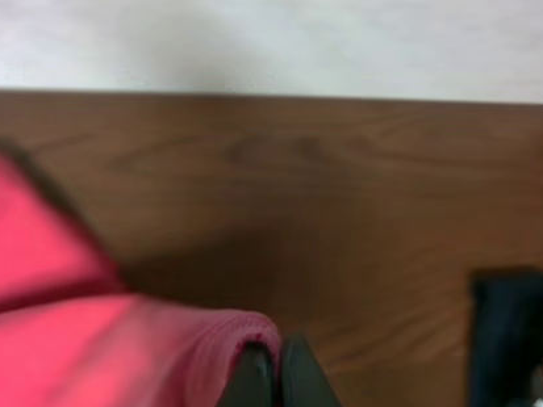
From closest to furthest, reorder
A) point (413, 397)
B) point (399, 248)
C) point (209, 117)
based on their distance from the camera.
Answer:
point (413, 397), point (399, 248), point (209, 117)

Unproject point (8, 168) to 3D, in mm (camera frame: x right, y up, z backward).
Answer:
(-275, 36, -445)

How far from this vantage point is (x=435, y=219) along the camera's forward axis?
536 millimetres

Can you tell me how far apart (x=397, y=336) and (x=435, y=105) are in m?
0.351

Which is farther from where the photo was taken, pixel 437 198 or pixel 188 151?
pixel 437 198

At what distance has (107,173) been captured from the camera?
483 mm

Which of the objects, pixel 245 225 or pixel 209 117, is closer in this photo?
pixel 245 225

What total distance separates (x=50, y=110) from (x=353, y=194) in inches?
14.84

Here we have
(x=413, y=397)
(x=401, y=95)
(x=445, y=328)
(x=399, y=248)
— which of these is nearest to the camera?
(x=413, y=397)

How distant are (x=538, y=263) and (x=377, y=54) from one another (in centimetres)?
33.3

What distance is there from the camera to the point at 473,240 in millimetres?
533

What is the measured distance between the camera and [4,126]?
0.486m

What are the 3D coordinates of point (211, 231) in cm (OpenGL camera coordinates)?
(-6.7, -3.2, -47.5)

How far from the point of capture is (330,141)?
1.844 feet

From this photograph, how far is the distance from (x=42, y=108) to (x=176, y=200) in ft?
0.649

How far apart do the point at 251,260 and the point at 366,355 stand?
157mm

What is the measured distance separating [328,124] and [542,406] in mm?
391

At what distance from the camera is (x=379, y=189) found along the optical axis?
1.777ft

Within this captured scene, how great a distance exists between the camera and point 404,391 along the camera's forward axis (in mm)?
433

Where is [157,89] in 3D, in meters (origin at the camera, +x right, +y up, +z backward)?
(-0.142, 0.141, -0.533)

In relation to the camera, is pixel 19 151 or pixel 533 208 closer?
pixel 19 151

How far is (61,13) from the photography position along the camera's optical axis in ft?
1.385

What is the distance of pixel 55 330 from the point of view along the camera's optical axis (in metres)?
0.352
